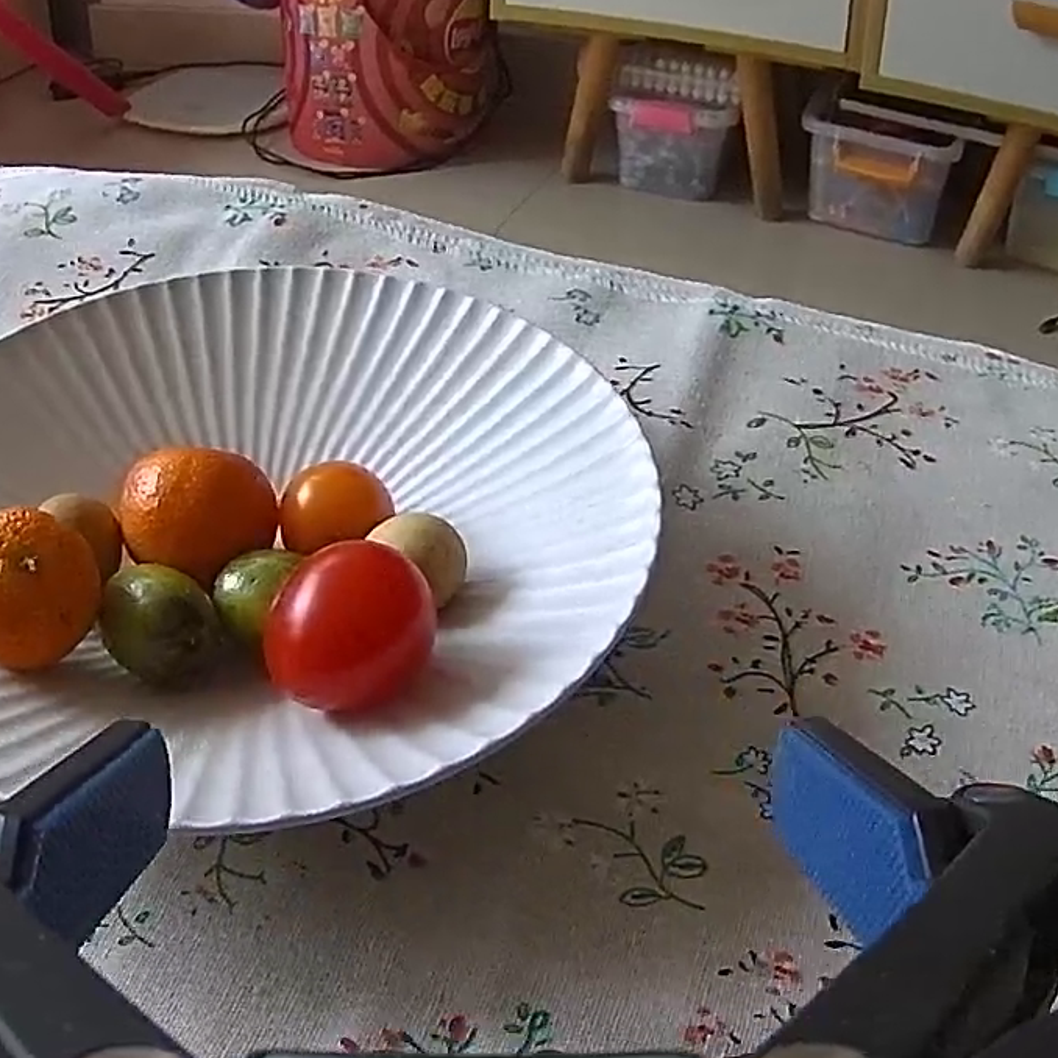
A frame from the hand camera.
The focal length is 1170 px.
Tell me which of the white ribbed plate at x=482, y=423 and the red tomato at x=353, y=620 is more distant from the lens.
the white ribbed plate
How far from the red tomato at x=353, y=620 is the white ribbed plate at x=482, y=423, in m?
0.101m
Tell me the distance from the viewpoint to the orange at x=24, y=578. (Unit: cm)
24.0cm
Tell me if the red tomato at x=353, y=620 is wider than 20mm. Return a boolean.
true
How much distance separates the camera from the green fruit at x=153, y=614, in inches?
10.0in
